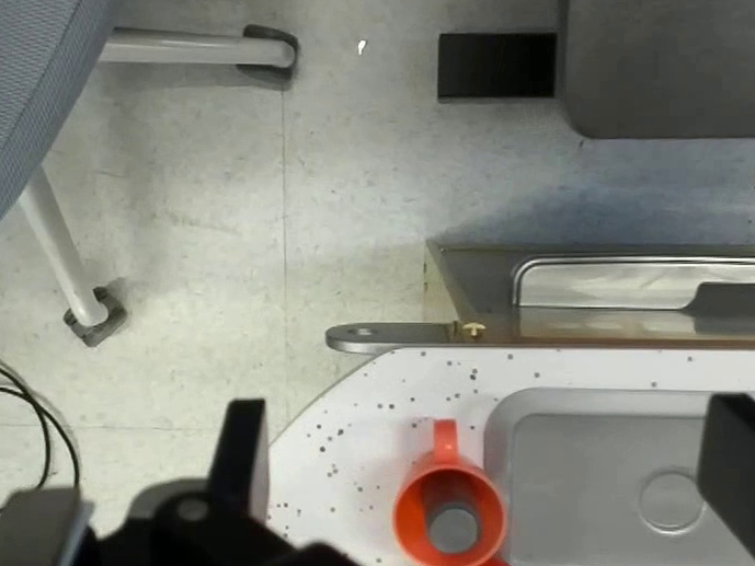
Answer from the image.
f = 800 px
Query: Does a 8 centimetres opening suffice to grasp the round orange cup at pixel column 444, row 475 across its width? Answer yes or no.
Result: Yes.
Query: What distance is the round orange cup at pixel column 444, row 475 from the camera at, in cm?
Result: 43 centimetres.
